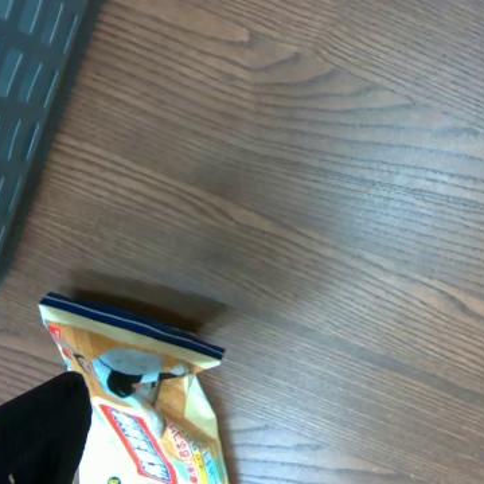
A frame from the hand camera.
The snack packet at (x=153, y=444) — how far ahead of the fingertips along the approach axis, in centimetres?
Approx. 15 cm.
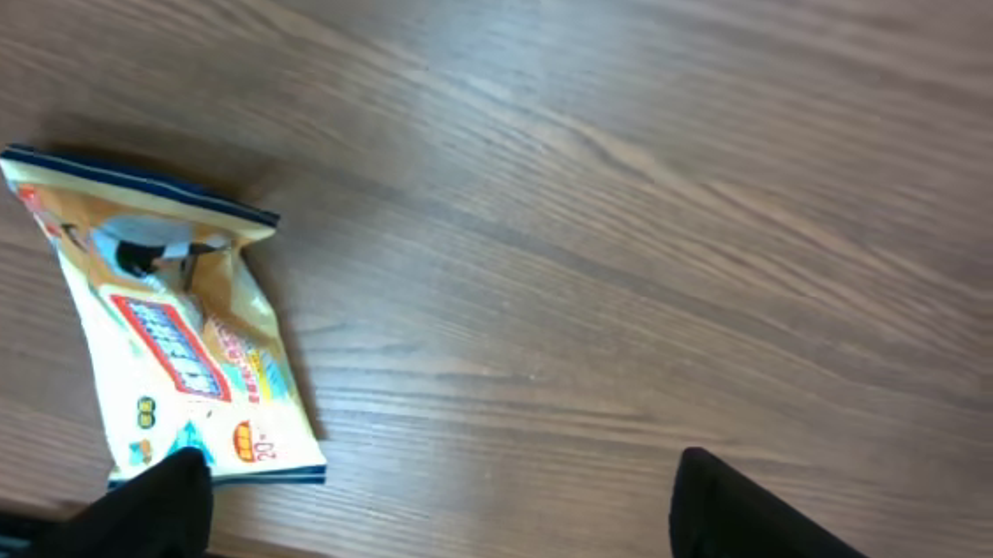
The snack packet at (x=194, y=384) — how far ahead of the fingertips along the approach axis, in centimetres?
Approx. 21 cm.
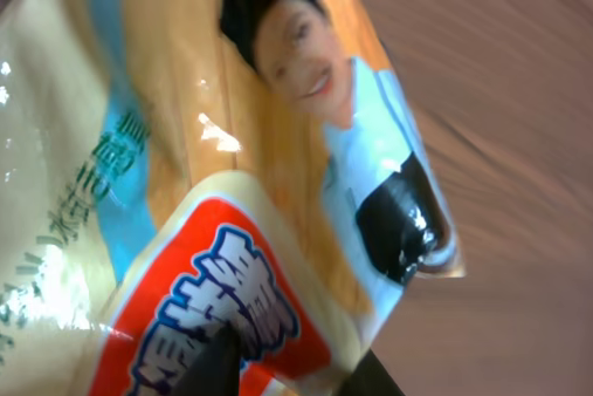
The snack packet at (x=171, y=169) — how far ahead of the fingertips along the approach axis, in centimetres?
Approx. 3 cm.
